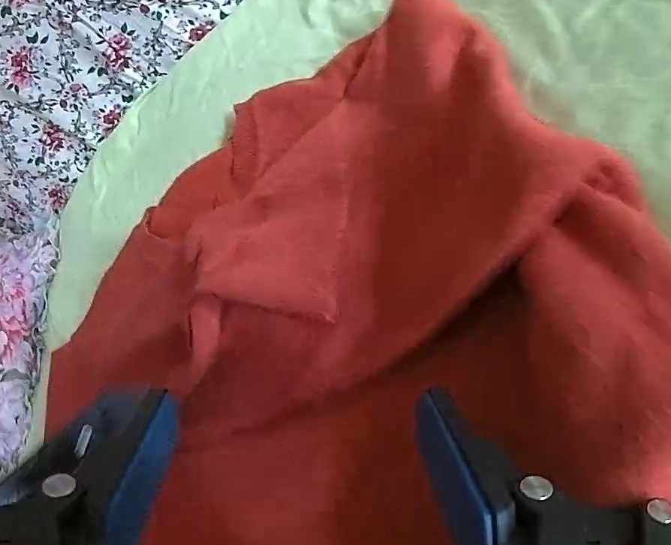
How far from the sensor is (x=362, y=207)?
21.5cm

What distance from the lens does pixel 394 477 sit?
0.163 m

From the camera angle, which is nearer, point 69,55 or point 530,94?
point 530,94

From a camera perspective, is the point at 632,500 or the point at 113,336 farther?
the point at 113,336

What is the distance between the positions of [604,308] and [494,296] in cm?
5.2

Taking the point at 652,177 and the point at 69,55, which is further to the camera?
the point at 69,55

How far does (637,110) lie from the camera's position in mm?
136

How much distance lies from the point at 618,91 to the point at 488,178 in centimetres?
6.6

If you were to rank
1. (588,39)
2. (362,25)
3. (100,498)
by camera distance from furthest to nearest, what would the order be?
(362,25), (588,39), (100,498)

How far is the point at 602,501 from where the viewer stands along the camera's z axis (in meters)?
0.086

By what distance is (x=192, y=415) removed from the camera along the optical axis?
24.3 centimetres

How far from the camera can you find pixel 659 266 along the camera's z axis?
10.4 cm

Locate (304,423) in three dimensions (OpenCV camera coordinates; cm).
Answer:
(-1.3, 6.8, 20.3)

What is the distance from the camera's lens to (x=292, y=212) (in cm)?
25.0

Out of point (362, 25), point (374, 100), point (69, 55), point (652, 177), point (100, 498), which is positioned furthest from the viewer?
point (69, 55)

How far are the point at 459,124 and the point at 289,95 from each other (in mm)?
165

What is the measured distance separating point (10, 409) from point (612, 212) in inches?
26.43

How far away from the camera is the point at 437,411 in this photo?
0.103 meters

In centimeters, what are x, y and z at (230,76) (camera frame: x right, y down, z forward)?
(-9.1, -17.5, 38.4)

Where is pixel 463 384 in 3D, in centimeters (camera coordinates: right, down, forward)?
(4.6, 3.9, 15.8)

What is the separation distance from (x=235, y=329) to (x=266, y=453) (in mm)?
66

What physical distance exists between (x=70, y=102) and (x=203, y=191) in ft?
0.921

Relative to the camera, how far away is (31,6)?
356mm
